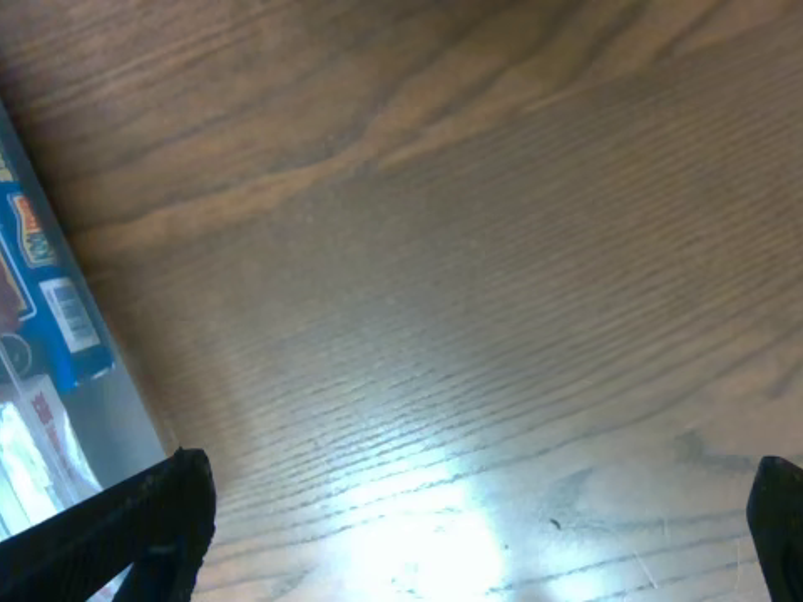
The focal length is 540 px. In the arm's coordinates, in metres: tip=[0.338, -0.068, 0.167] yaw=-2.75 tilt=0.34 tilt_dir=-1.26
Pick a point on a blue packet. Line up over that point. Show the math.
Blue packet: pixel (56, 343)
Where the gripper would land: (471, 334)
Error right in the picture ≈ -0.186 m
Error up in the picture ≈ 0.001 m
Picture right, in the arm's axes = (cos(yaw), sin(yaw)) = (cos(-2.75), sin(-2.75)) = (-0.924, -0.382)
Picture up, in the arm's axes = (-sin(yaw), cos(yaw)) = (0.382, -0.924)
Move = error right × picture right + error up × picture up = -0.186 × (-0.924, -0.382) + 0.001 × (0.382, -0.924) = (0.172, 0.070) m
New position = tip + move = (0.338, -0.068) + (0.172, 0.070) = (0.510, 0.002) m
Distance to move = √(0.172² + 0.070²) = 0.186 m
Lined up to begin with (within 0.02 m)? 0.186 ≥ 0.02, so no
